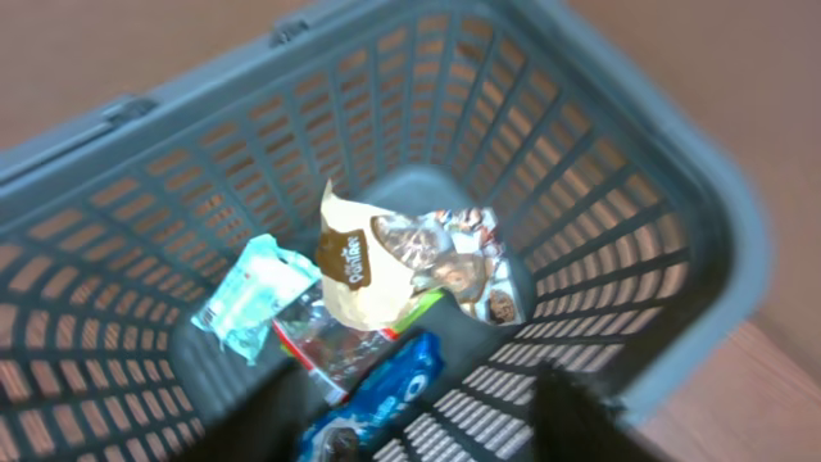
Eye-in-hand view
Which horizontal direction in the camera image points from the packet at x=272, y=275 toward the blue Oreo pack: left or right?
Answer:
Right
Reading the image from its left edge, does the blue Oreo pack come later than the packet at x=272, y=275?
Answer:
Yes
